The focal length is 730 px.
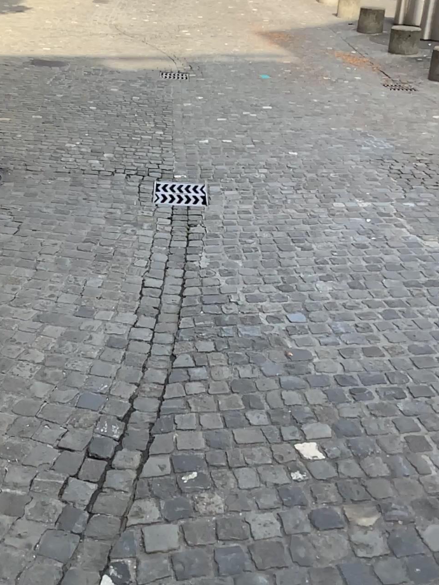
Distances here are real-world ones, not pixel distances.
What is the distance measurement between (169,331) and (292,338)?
0.54 m

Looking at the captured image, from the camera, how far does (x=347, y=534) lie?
2.15 meters

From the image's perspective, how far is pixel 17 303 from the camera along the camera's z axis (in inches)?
130

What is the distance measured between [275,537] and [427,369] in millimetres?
1155

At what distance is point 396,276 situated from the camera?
150 inches

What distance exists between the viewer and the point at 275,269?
3.86 m

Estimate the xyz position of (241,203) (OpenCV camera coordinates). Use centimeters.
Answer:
(14, -58, 477)

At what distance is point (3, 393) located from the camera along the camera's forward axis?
2682mm

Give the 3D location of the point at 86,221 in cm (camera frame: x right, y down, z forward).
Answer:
(-79, -42, 433)

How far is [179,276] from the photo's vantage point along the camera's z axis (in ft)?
12.3

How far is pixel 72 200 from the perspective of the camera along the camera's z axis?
4630mm

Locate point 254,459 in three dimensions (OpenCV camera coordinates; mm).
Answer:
(117, 548, 2455)

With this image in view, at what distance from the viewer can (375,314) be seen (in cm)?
342

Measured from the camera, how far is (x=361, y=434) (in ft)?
8.47
